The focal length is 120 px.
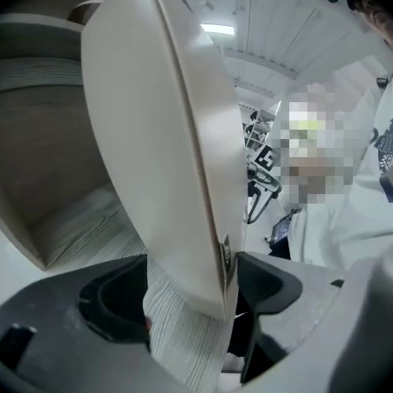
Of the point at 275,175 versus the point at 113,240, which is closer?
the point at 113,240

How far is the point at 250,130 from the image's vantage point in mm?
3293

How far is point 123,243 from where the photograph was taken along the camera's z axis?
207 millimetres

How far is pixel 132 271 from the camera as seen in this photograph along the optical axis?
0.06 m

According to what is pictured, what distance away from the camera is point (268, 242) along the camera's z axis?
128.3 cm

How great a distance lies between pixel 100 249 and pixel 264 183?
0.39m

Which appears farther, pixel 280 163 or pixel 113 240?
pixel 280 163

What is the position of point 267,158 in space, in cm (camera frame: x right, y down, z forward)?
(16.7, -9.0, 25.4)

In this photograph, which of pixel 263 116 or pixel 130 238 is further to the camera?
pixel 263 116

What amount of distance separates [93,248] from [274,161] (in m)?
0.42

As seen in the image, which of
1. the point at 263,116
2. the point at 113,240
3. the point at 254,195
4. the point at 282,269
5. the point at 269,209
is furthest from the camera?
the point at 263,116

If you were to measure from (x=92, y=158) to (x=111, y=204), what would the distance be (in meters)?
0.14

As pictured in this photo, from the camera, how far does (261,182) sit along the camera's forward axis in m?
0.28

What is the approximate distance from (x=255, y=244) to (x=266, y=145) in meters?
1.27

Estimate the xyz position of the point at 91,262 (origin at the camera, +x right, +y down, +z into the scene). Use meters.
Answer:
(-0.186, 0.120, 0.151)

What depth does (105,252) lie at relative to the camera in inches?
6.95

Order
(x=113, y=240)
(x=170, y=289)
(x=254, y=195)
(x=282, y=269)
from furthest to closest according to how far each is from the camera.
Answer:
(x=254, y=195)
(x=113, y=240)
(x=170, y=289)
(x=282, y=269)

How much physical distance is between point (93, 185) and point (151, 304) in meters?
0.35

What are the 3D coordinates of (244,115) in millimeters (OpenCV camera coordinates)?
(1841, -3052, 3803)

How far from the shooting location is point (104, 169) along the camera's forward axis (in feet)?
1.01

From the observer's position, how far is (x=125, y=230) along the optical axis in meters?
0.23

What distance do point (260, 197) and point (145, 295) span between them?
311 millimetres

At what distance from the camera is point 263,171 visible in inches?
10.42
